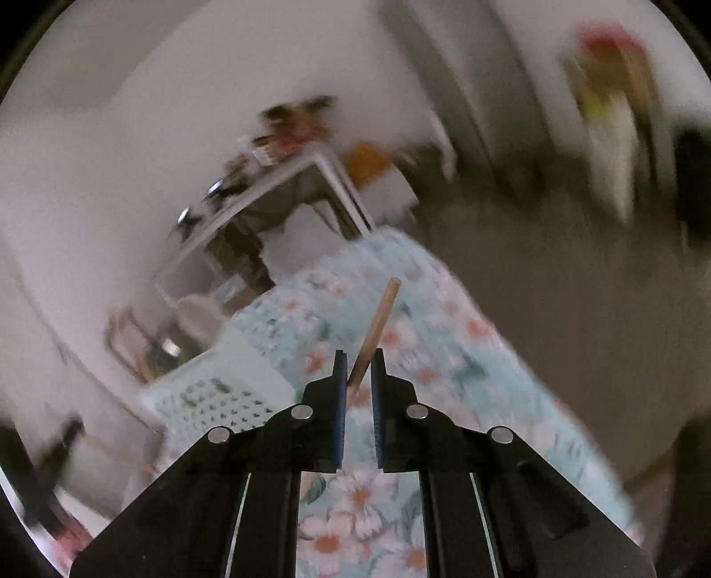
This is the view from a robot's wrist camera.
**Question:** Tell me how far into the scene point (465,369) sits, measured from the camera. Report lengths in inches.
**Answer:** 9.2

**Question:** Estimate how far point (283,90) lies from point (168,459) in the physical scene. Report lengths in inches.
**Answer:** 92.1

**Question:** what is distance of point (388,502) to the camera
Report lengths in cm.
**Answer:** 17.2

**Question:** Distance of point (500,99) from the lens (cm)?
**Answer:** 133.3

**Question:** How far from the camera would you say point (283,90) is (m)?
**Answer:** 1.664

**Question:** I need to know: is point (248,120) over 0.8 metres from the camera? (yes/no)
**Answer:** yes

